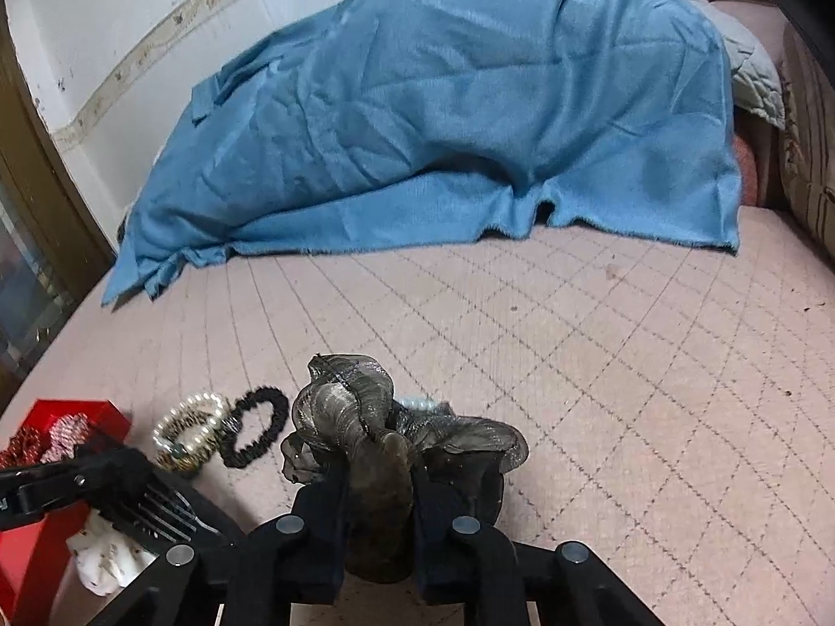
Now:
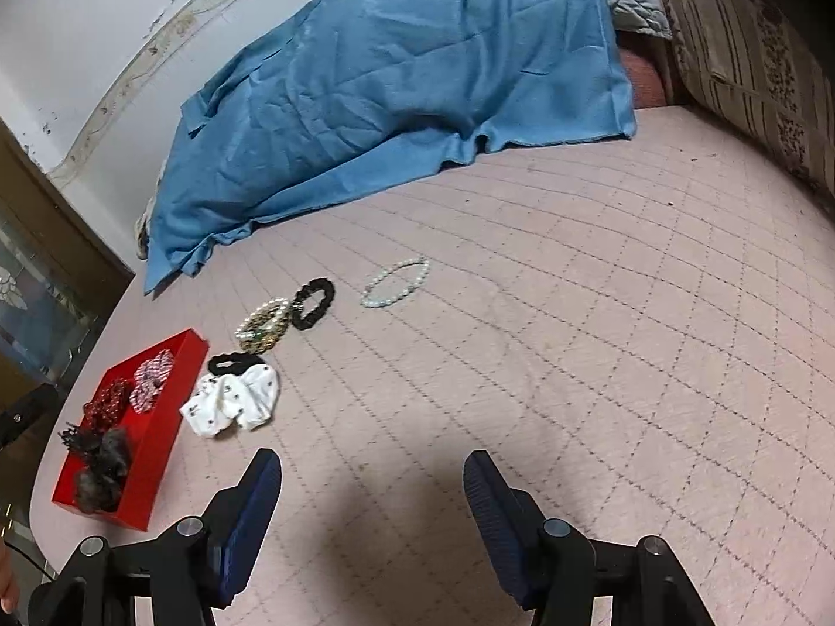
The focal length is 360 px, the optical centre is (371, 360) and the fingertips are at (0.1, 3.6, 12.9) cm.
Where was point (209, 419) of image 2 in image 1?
[92, 581]
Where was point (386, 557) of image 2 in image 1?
out of view
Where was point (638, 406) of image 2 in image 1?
out of view
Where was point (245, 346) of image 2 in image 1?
[161, 460]
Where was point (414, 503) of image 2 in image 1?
out of view
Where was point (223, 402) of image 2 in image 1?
[110, 561]
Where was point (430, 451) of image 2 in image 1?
out of view
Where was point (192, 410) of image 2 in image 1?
[77, 557]
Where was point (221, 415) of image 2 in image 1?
[108, 576]
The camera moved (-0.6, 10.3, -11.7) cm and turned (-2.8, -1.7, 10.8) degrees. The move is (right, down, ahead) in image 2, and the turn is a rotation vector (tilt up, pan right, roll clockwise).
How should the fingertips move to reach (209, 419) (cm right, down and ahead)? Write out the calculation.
In image 1: (92, 581)
Lens distortion: too large to triangulate
Estimated depth ≈ 26.1 cm
Right of the camera ≈ -12.7 cm
Down from the camera ≈ 4.6 cm
Offset = (right, down, depth) − fingertips = (-12.7, 4.6, 26.1) − (0.1, 3.6, 12.9) = (-12.8, 1.0, 13.2) cm
Would closing now pinch that exact spot? no
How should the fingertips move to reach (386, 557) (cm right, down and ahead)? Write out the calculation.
In image 1: out of view, so can't triangulate
Estimated depth ≈ 17.2 cm
Right of the camera ≈ 0.8 cm
Down from the camera ≈ 10.5 cm
Offset = (right, down, depth) − fingertips = (0.8, 10.5, 17.2) − (0.1, 3.6, 12.9) = (0.7, 6.9, 4.3) cm
Would closing now pinch that exact spot? no
